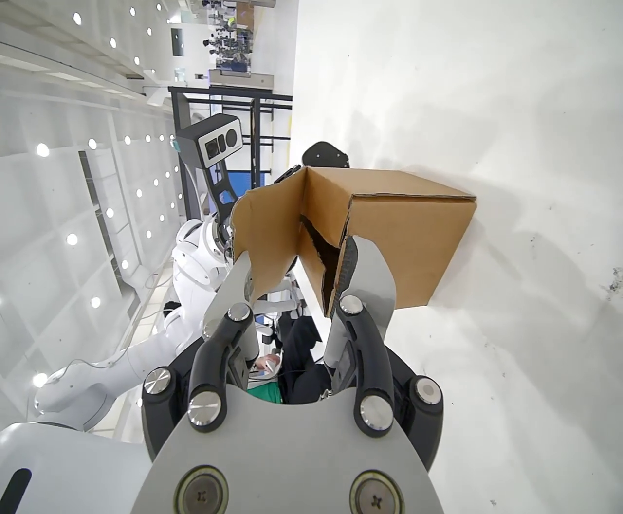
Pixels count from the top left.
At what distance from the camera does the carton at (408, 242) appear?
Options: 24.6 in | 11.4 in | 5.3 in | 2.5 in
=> 5.3 in
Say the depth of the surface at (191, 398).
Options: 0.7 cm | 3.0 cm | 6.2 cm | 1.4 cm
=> 6.2 cm
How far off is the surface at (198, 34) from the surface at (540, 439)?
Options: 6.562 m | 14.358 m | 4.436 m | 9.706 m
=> 6.562 m
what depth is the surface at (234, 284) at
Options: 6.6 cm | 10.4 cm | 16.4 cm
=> 10.4 cm
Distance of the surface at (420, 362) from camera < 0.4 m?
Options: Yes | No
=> Yes
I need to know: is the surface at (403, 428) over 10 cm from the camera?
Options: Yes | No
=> No
